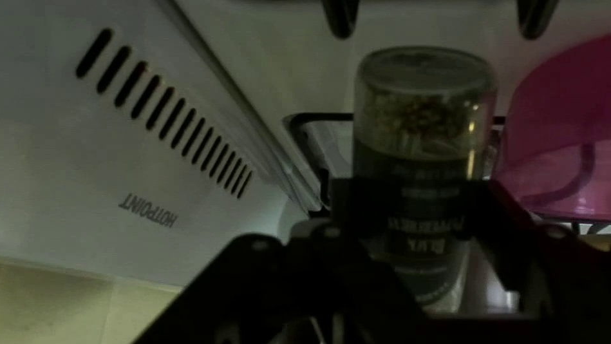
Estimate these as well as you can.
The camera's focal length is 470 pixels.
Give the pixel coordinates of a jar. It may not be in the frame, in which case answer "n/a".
[423, 109]
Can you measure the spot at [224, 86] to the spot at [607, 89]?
~0.174 m
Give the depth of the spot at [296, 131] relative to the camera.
~0.307 m
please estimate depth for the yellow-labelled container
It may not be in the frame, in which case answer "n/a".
n/a
